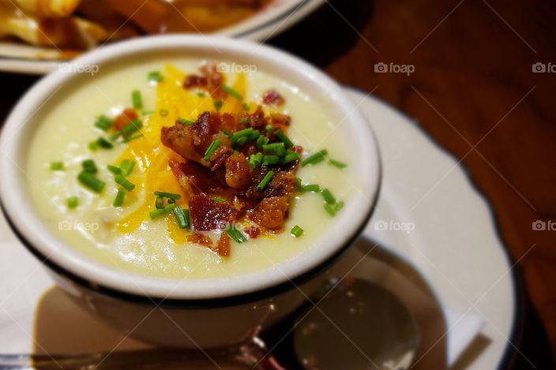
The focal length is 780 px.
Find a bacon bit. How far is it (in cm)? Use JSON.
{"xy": [198, 140], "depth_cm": 22.6}
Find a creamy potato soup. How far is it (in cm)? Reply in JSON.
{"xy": [187, 168], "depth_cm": 23.0}
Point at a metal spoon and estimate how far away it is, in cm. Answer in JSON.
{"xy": [282, 354], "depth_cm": 24.4}
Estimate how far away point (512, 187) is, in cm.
31.5
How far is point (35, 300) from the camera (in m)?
0.254
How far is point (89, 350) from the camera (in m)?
0.243
